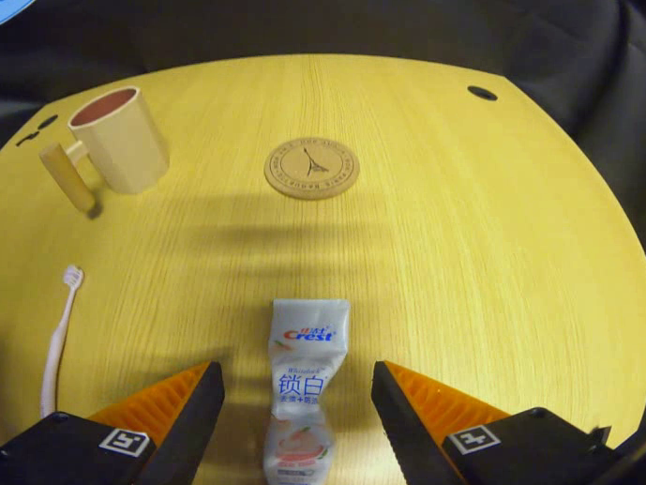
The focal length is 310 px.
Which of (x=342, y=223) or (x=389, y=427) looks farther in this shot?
(x=342, y=223)

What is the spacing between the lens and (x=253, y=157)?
311 millimetres

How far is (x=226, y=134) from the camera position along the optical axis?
0.33m

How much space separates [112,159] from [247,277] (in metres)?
0.18

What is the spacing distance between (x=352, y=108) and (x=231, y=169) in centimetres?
19.8

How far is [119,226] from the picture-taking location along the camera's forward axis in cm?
24.6

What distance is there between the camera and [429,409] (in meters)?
0.10

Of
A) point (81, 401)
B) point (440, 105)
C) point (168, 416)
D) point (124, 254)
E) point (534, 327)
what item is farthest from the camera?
point (440, 105)

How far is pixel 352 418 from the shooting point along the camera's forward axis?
0.17 metres

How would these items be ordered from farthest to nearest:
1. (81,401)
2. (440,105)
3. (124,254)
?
(440,105)
(124,254)
(81,401)

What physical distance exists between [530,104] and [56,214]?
2.554 ft

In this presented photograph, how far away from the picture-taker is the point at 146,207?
0.26 meters

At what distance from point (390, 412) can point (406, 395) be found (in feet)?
0.04

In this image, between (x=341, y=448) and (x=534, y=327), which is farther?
(x=534, y=327)

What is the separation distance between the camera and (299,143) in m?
0.32

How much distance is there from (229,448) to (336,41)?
0.65 m

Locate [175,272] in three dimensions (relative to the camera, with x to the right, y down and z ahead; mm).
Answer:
(-118, 28, 222)

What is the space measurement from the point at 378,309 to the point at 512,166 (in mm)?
276

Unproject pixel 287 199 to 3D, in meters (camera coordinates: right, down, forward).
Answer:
(-0.033, -0.045, 0.277)

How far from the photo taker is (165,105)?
377 mm

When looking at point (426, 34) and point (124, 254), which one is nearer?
point (124, 254)

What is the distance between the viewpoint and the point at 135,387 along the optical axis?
16.4 centimetres

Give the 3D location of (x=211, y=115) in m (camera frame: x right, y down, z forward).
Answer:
(-0.148, -0.196, 0.359)
